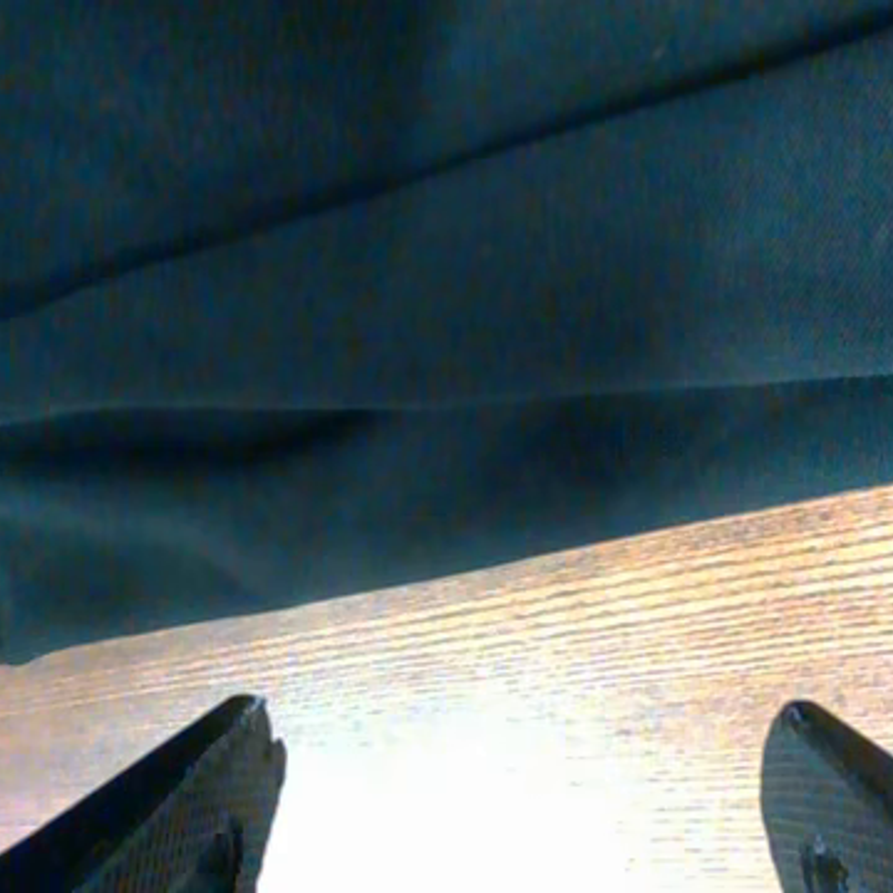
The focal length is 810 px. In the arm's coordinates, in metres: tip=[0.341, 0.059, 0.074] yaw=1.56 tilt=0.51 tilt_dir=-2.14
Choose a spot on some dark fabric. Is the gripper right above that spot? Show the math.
Dark fabric: at (269, 306)
Where the gripper would land: (692, 551)
Gap right in the picture ≈ -0.105 m
Gap up in the picture ≈ 0.051 m
Picture right, in the arm's axes = (cos(yaw), sin(yaw)) = (cos(1.56), sin(1.56)) = (0.011, 1.000)
Picture up, in the arm's axes = (-sin(yaw), cos(yaw)) = (-1.000, 0.011)
Move = gap right × picture right + gap up × picture up = -0.105 × (0.011, 1.000) + 0.051 × (-1.000, 0.011) = (-0.052, -0.104) m
Goal = tip + move = (0.341, 0.059) + (-0.052, -0.104) = (0.289, -0.045) m
Distance to move = √((-0.052)² + (-0.104)²) = 0.116 m
Lined up (within 0.02 m)? 0.116 ≥ 0.02, so no
